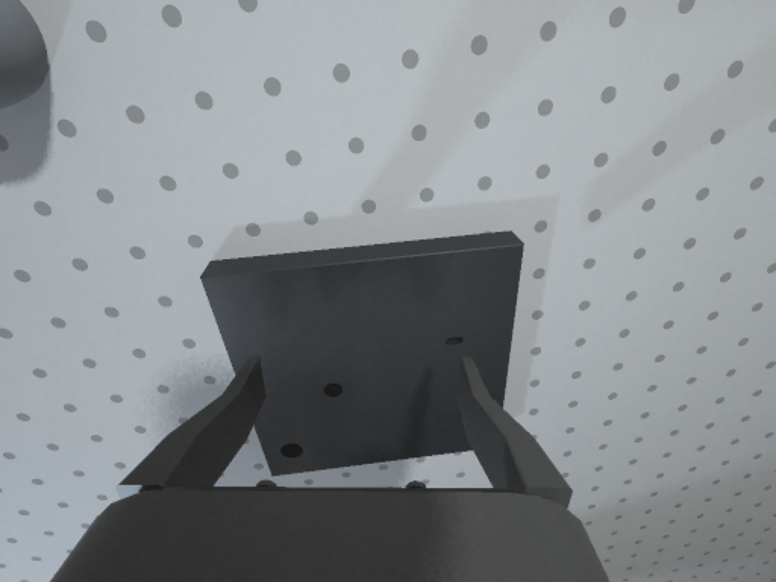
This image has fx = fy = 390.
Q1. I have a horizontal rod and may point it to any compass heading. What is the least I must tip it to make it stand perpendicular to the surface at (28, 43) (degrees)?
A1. 7

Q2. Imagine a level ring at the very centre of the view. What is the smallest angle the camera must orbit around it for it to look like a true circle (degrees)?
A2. 31

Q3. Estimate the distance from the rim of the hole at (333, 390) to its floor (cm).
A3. 0.9

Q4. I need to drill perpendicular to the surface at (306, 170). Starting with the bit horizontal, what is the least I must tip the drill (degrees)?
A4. 90

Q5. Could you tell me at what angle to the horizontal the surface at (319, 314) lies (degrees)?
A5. 0

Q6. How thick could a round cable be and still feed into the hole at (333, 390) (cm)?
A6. 1.0

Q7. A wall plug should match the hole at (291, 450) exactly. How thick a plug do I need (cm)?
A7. 1.3

